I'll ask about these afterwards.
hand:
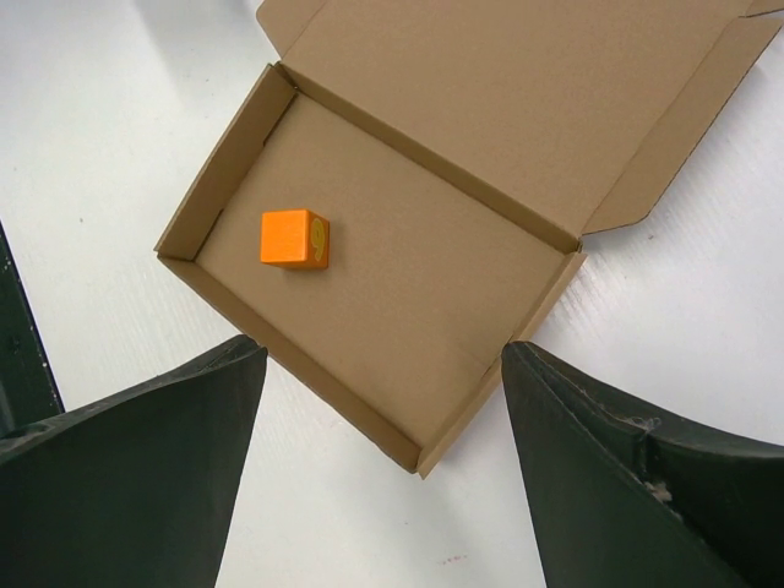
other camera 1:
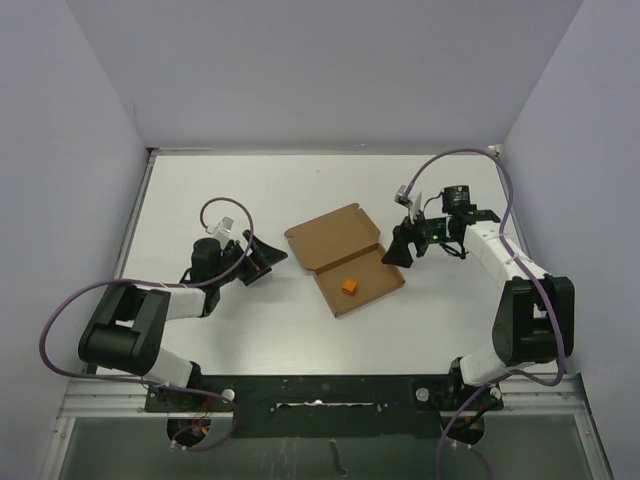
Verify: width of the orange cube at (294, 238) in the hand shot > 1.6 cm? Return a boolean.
true

